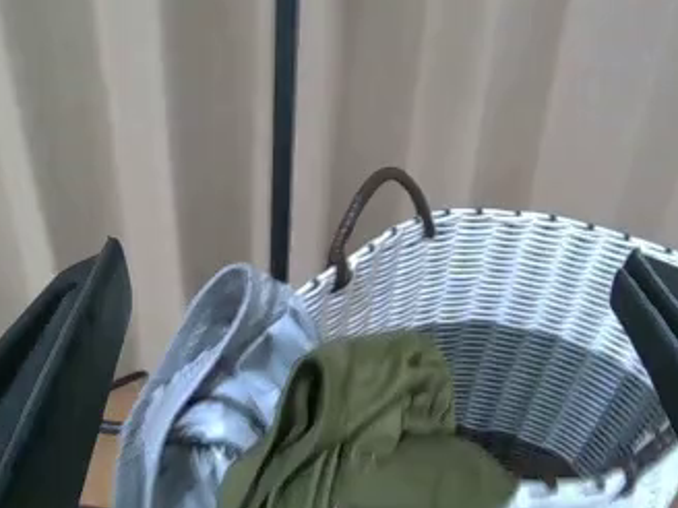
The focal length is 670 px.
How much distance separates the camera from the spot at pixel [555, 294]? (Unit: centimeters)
The depth of the spot at pixel [555, 294] is 76.6 centimeters.
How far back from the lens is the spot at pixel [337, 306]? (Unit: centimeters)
Seen from the camera, the spot at pixel [337, 306] lies at a depth of 64.6 centimeters.
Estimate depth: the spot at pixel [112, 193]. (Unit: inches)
Measured from the camera, the spot at pixel [112, 193] is 35.7 inches away.
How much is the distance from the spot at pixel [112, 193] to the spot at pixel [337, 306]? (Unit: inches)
The spot at pixel [112, 193] and the spot at pixel [337, 306] are 16.5 inches apart.
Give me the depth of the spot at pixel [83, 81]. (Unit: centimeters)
From the lens, the spot at pixel [83, 81] is about 81.5 centimeters away.
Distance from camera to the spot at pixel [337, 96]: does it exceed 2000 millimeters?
No.
